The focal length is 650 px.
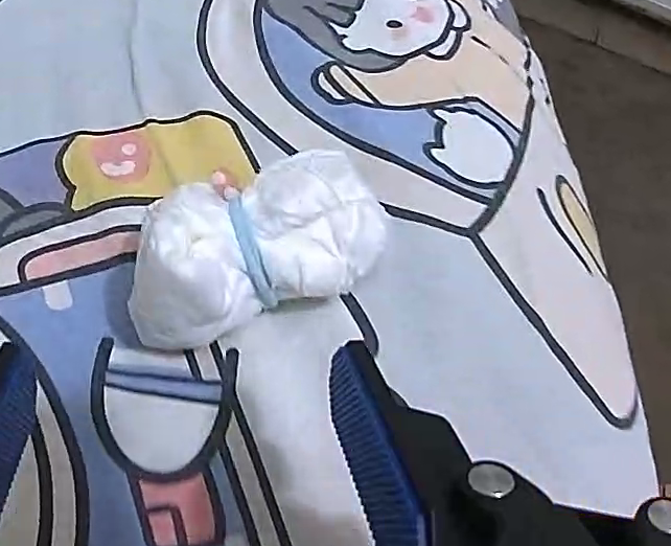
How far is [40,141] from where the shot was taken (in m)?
0.228

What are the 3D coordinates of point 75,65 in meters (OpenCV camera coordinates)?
(-0.113, -0.091, 0.256)

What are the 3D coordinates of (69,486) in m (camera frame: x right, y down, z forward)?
(-0.069, 0.061, 0.159)

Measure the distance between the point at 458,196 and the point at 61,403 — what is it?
0.143 meters

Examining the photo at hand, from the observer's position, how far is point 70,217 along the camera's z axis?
8.21 inches

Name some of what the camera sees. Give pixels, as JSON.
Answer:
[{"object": "blue band", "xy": [251, 247]}]

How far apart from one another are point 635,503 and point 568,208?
0.114 m

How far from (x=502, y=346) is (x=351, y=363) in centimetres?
8.5

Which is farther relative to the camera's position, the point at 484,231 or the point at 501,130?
the point at 501,130

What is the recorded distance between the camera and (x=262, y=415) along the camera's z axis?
0.173m

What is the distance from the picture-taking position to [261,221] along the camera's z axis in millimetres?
173

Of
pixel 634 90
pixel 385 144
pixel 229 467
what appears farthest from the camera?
pixel 634 90

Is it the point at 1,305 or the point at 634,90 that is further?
the point at 634,90

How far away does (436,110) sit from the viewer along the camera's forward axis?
23.9 centimetres

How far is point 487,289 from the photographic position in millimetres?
196

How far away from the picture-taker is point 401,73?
0.821 feet

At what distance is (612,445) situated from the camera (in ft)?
0.577

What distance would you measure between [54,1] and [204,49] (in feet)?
0.340
